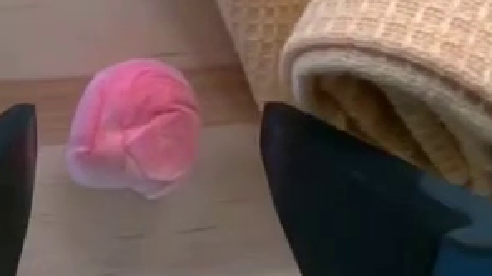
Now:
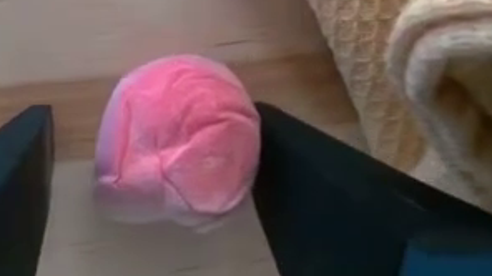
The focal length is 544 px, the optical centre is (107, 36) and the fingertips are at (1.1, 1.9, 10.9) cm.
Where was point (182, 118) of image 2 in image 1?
[142, 106]
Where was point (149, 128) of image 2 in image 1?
[117, 111]
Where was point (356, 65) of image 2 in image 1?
[259, 76]
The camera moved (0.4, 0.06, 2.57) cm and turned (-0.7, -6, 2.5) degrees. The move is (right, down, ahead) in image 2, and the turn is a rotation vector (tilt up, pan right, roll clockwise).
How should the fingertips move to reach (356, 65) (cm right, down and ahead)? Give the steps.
Same point in image 1: (259, 76)
Lens distortion: small
With the camera's turn undone = (259, 76) rotated by (0.7, 6, -2.5) degrees = (324, 62)
Shift in x = 324 − 356 = -32 px
Pixels from centre = 324 − 107 = 217 px
Depth = (focal length × move right − pixels from centre × move ahead) ÷ shift = (544 × 0.4 − 217 × 2.57) ÷ (-32) = (217.6 − 557.69) ÷ (-32) = -340.09 ÷ (-32) = 10.6 cm
Right of the camera = (x − centre x) × depth ÷ focal length = (356 − 107) × 10.6 ÷ 544 = 4.9 cm
Down from the camera = (y − centre y) × depth ÷ focal length = (65 − 36) × 10.6 ÷ 544 = 0.6 cm
From the fingertips = (right, down, depth) − fingertips = (4.9, 0.6, 10.6) − (1.1, 1.9, 10.9) = (3.8, -1.3, -0.3) cm
If I closed now, would that point be between the fingertips? maybe
